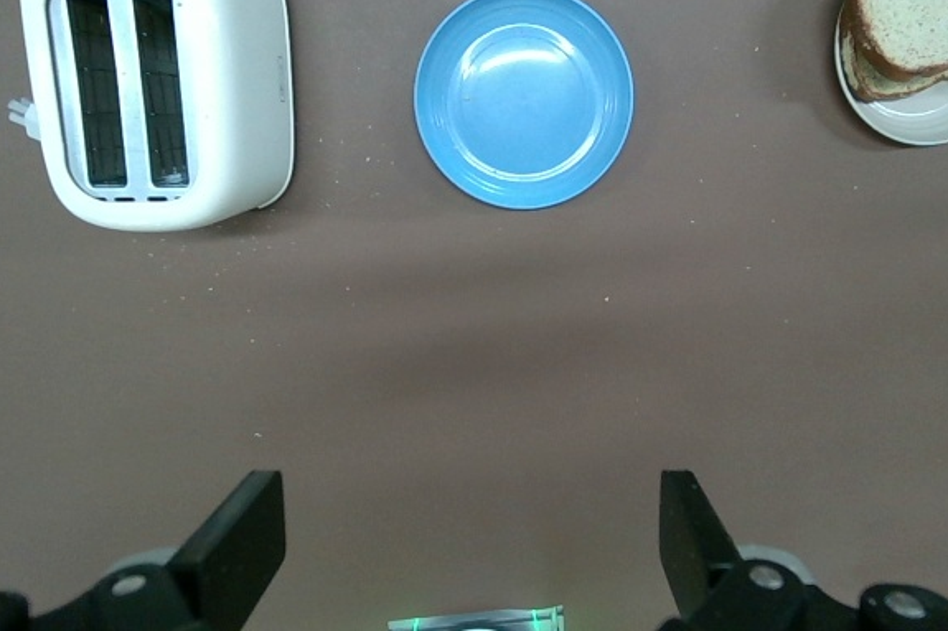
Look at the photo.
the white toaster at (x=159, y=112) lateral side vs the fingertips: Left.
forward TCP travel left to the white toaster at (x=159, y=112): 12 inches.
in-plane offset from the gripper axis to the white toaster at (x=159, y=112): 10 inches left, 5 inches up.
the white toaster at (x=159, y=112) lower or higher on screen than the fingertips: Higher.
